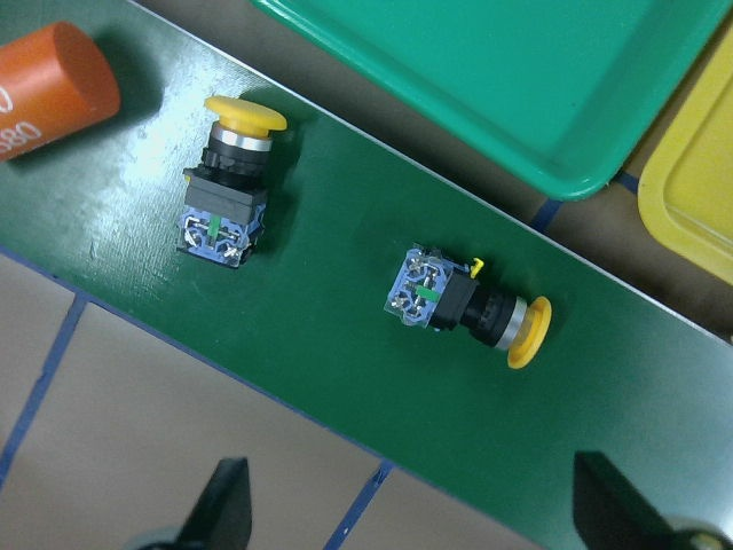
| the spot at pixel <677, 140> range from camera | 0.30 m |
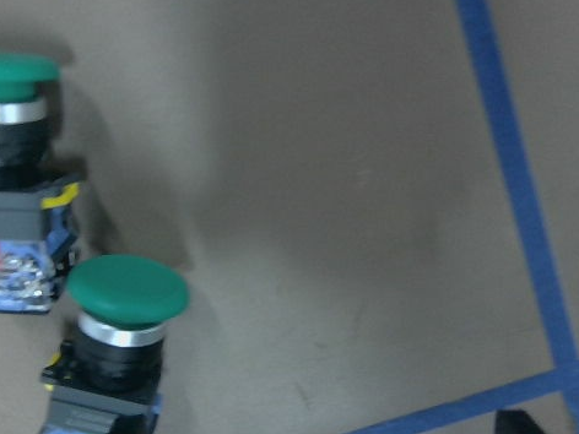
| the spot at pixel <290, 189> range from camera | 0.20 m |
